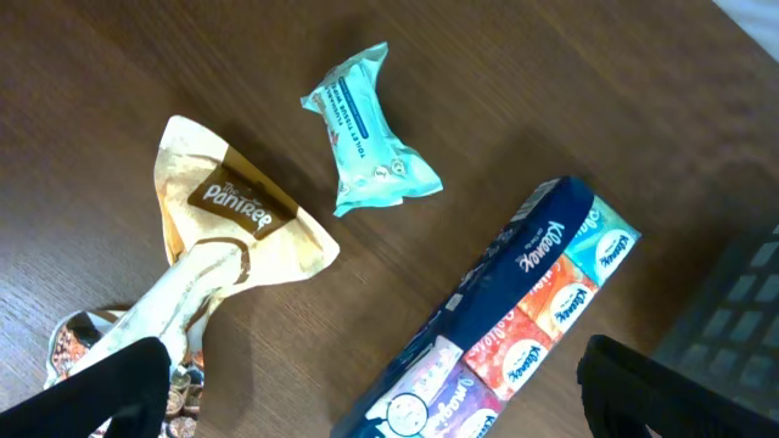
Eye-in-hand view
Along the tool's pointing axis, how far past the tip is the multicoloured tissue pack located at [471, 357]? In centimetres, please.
12.8

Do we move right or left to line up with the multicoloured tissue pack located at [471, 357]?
right

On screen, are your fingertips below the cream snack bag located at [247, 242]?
yes

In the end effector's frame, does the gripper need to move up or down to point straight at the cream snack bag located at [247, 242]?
down

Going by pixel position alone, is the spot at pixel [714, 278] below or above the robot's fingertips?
above

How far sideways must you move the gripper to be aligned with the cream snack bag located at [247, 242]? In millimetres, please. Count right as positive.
-97

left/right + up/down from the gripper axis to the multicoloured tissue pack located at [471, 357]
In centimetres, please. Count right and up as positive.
(5.6, -12.8)

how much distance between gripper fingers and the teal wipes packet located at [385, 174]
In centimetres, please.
20.0

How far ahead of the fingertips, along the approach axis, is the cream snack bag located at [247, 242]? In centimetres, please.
16.6

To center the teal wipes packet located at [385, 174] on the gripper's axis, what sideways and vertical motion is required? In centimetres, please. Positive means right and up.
(-0.3, -2.4)

